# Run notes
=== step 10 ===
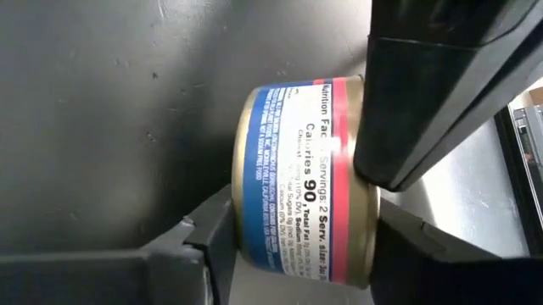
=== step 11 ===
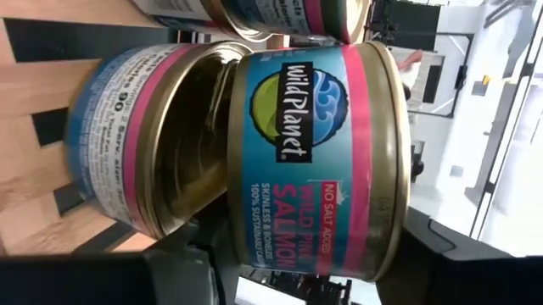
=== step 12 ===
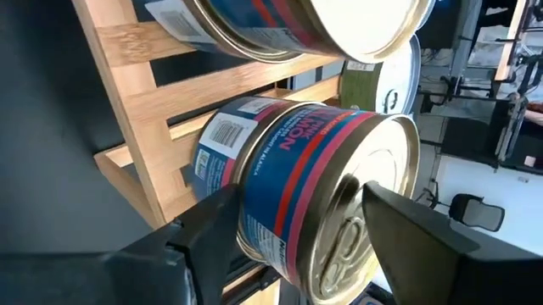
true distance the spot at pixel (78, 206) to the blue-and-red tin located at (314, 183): 26.3 centimetres.
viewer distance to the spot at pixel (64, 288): 3.6 centimetres.
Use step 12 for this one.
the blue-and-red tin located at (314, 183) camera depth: 9.4 centimetres.
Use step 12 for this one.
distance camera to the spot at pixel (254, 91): 17.6 centimetres.
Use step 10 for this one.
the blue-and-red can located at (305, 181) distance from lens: 7.7 centimetres.
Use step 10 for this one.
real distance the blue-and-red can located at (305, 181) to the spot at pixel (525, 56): 5.6 centimetres.
